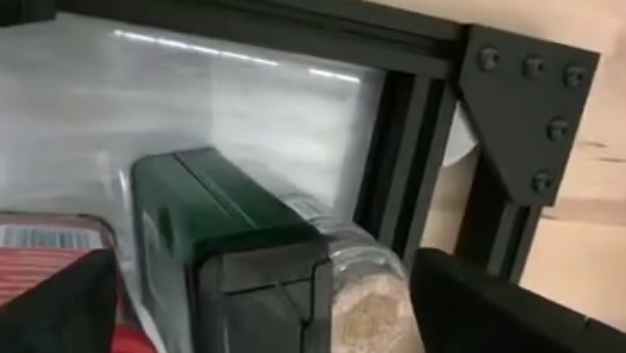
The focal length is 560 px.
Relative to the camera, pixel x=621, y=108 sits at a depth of 0.271m.
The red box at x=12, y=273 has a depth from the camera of 0.128m.
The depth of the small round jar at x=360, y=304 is 0.157m.
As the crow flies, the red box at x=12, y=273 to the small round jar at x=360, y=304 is 0.092m.
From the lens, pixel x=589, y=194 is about 0.270m away.
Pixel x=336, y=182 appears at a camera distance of 0.216m.
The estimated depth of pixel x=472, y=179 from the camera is 0.241m.
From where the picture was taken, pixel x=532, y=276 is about 0.263m away.
